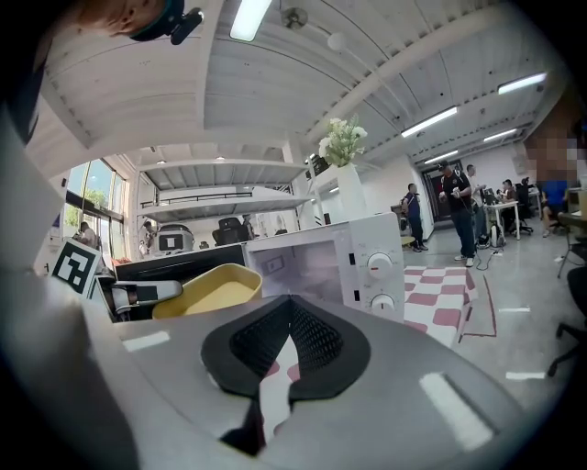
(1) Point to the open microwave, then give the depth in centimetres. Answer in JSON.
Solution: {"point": [322, 262], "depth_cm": 58.6}
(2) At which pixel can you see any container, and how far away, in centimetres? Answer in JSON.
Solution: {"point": [206, 292], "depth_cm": 21.2}
